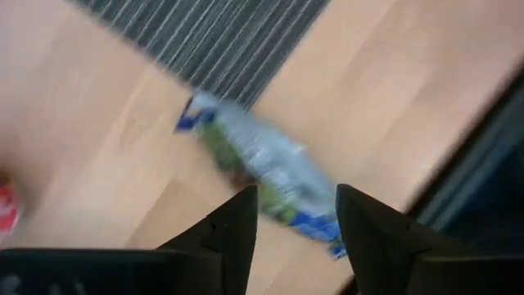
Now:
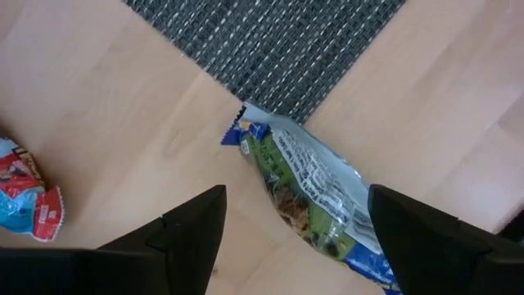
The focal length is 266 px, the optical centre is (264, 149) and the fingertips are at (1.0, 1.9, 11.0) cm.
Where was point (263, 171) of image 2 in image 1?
[214, 153]
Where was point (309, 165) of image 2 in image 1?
[255, 147]
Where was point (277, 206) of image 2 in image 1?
[229, 183]
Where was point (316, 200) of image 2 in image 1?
[263, 176]
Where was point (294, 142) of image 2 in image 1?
[241, 127]
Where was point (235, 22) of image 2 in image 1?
[182, 14]
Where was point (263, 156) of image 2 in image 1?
[214, 140]
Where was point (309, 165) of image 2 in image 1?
[255, 146]
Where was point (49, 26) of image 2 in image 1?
out of view
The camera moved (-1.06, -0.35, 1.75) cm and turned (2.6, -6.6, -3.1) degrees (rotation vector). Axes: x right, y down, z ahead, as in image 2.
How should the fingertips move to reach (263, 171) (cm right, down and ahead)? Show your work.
Same point in image 1: (214, 153)
Lens distortion: small
Corrected for the turn = (214, 153) rotated by (-2.6, 6.6, 3.1) degrees = (245, 163)
Disparity in x = 245 − 263 = -18 px
Pixels from centre = 245 − 264 = -19 px
Depth = (focal length × move right − pixels from centre × move ahead) ÷ disparity = (266 × (-1.06) − (-19) × 1.75) ÷ (-18) = (-281.96 − (-33.25)) ÷ (-18) = -248.71 ÷ (-18) = 13.8 cm
Right of the camera = (x − centre x) × depth ÷ focal length = (263 − 264) × 13.8 ÷ 266 = -0.1 cm
Down from the camera = (y − centre y) × depth ÷ focal length = (171 − 149) × 13.8 ÷ 266 = 1.1 cm
Offset = (right, down, depth) − fingertips = (-0.1, 1.1, 13.8) − (1.0, 1.9, 11.0) = (-1.1, -0.8, 2.8) cm
If I closed now, would that point be between the fingertips? no
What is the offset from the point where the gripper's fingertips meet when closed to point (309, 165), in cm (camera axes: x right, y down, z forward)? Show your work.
Same point in image 1: (255, 147)
Lens distortion: small
Corrected for the turn = (255, 147) rotated by (-2.6, 6.6, 3.1) degrees = (285, 159)
Disparity in x = 285 − 309 = -24 px
Pixels from centre = 285 − 264 = 21 px
Depth = (focal length × move right − pixels from centre × move ahead) ÷ disparity = (266 × (-1.06) − 21 × 1.75) ÷ (-24) = (-281.96 − 36.75) ÷ (-24) = -318.71 ÷ (-24) = 13.3 cm
Right of the camera = (x − centre x) × depth ÷ focal length = (309 − 264) × 13.3 ÷ 266 = 2.2 cm
Down from the camera = (y − centre y) × depth ÷ focal length = (165 − 149) × 13.3 ÷ 266 = 0.8 cm
Offset = (right, down, depth) − fingertips = (2.2, 0.8, 13.3) − (1.0, 1.9, 11.0) = (1.2, -1.1, 2.3) cm
If I closed now, would that point be between the fingertips? no
